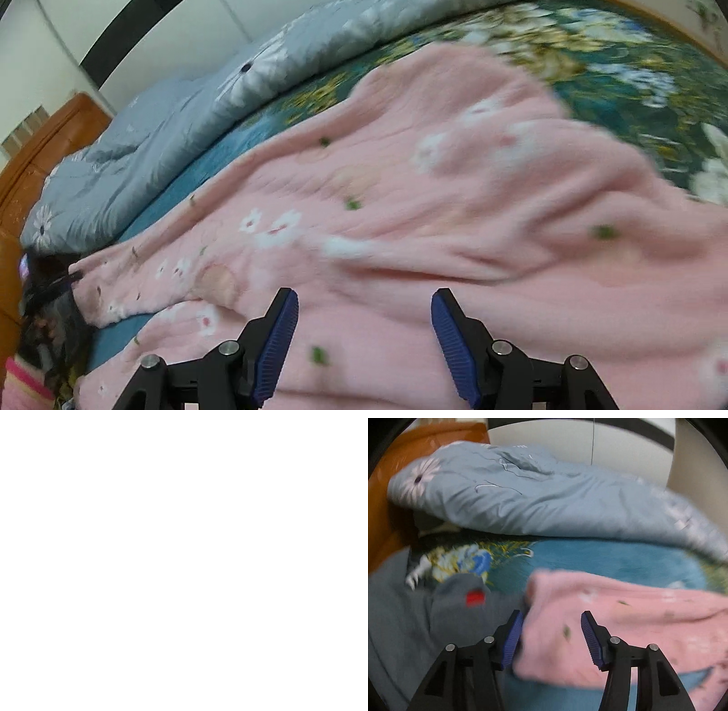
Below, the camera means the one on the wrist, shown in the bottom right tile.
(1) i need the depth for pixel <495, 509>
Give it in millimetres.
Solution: 281 mm, roughly.
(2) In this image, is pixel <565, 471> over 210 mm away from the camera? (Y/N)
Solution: Y
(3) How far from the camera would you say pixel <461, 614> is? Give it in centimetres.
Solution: 11.3 cm from the camera.
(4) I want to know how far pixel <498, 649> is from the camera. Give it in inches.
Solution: Close to 2.8 in.
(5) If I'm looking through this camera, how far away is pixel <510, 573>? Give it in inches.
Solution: Around 10.5 in.
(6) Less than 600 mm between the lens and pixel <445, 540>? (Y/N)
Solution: Y
